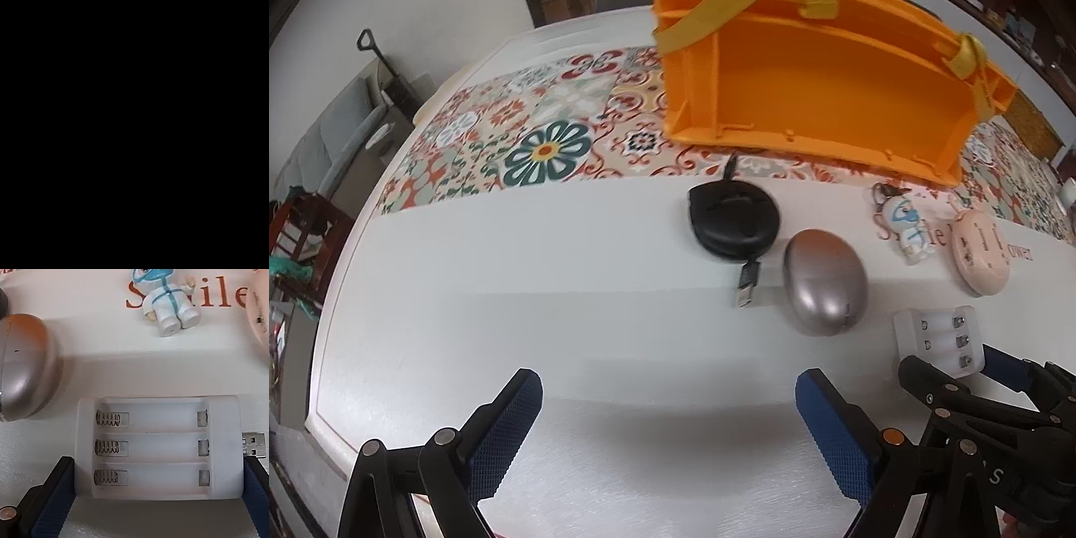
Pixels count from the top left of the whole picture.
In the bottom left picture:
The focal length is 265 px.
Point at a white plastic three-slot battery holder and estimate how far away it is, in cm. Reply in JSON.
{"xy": [158, 446], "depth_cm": 11.6}
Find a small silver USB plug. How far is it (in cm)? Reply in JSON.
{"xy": [254, 442], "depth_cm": 12.4}
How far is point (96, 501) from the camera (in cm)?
12.2
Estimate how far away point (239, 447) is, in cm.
10.9
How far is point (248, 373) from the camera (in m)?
0.136
